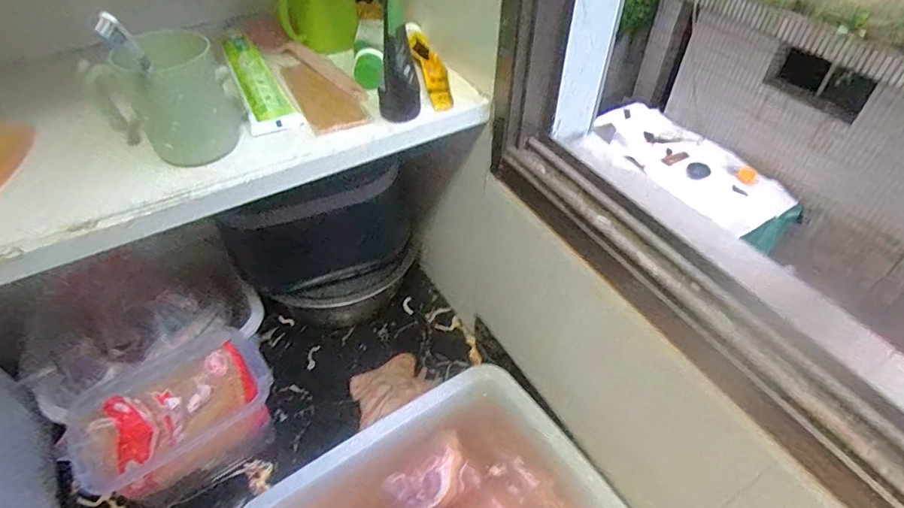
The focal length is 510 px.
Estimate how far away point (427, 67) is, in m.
0.587
